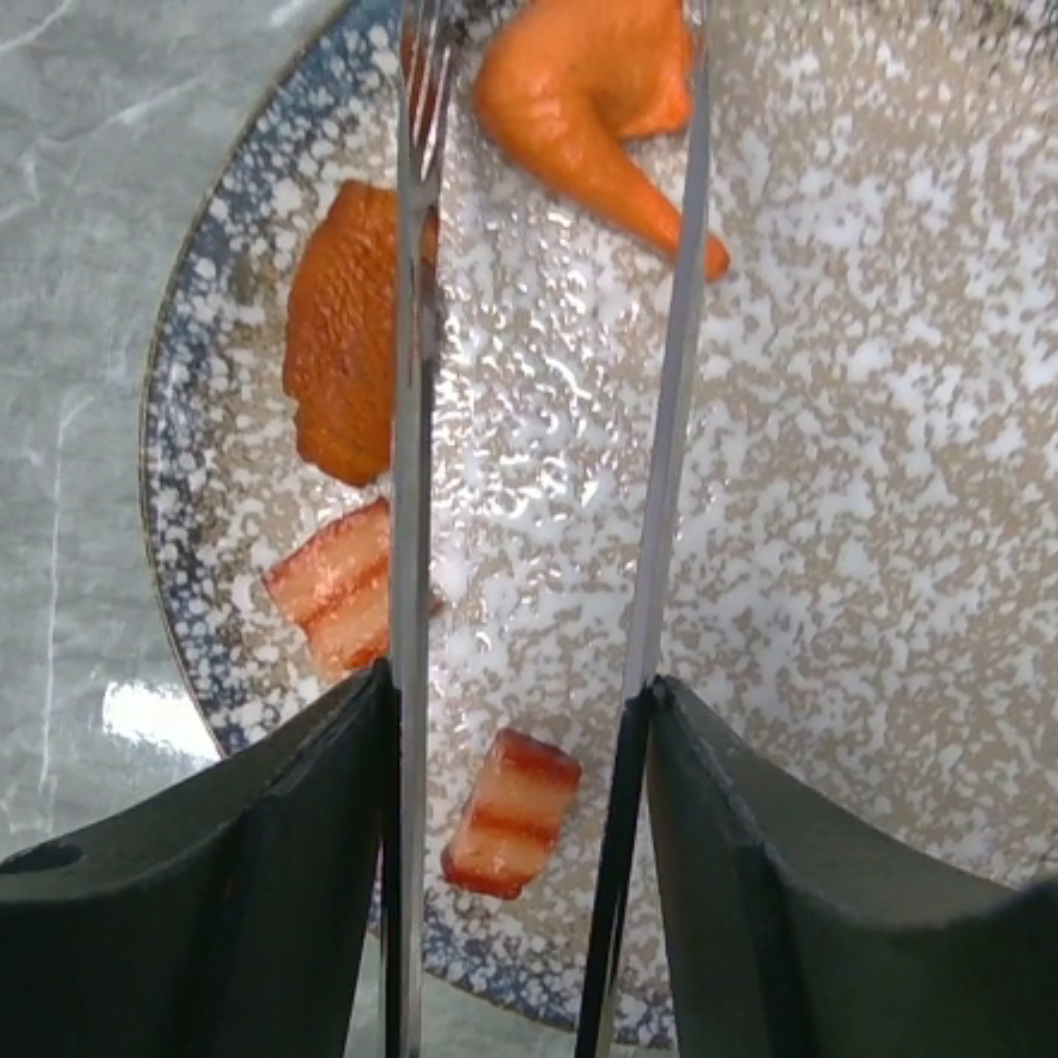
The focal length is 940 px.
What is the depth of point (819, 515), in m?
0.223
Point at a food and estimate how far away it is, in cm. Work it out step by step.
Position in the image: (578, 77)
Endpoints: (484, 128), (683, 128)
Size in the image = 683 − 484 = 199 px
Physical size ≈ 4.6 cm
Distance from the camera = focal length × physical size / size in the image = 940 × 4.6 / 199 = 21.7 cm
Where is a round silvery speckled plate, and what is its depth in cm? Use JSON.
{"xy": [999, 585], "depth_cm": 22.4}
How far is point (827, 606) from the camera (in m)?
0.225
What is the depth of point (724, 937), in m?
0.081
